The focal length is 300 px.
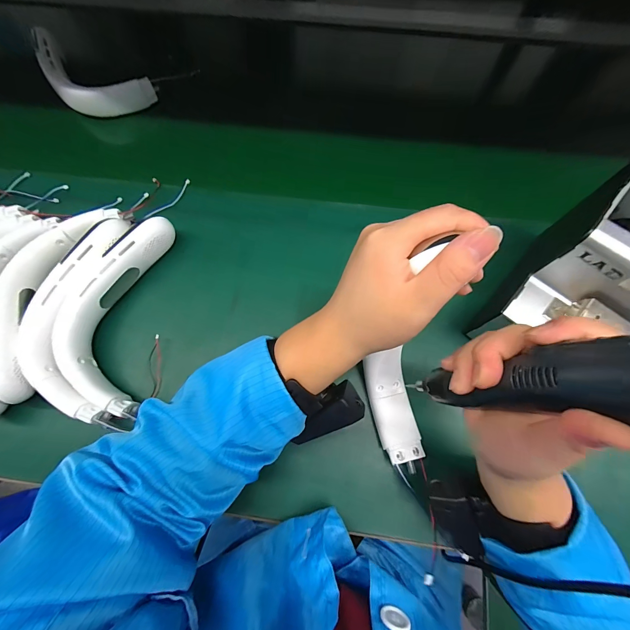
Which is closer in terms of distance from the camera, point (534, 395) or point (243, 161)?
point (534, 395)

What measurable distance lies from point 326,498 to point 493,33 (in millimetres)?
1398

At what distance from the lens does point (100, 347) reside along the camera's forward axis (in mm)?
357

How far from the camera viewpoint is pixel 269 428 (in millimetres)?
222

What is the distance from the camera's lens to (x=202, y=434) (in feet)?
0.694

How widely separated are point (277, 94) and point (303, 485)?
1.943 metres

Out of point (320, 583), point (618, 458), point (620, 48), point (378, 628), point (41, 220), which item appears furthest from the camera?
point (620, 48)

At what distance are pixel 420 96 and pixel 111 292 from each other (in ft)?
4.319

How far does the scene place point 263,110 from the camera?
5.622ft

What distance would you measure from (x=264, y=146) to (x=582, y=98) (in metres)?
1.155

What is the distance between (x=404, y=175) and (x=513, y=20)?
51.3cm

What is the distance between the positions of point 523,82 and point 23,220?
1.426 metres

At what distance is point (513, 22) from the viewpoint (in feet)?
3.002

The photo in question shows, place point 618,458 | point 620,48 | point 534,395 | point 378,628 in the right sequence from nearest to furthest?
point 534,395, point 378,628, point 618,458, point 620,48

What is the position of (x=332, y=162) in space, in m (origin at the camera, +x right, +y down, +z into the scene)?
(0.069, -0.614, 1.203)

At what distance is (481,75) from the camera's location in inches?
40.49

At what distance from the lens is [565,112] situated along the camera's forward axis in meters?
1.102

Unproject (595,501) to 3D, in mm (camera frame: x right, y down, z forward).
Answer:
(292, 195, 312)

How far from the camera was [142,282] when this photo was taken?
38.0 cm

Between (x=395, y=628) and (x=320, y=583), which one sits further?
(x=320, y=583)

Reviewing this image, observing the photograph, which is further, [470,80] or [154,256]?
[470,80]

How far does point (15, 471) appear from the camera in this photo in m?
0.369

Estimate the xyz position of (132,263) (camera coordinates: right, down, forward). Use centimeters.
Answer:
(-21.7, -6.1, 35.6)
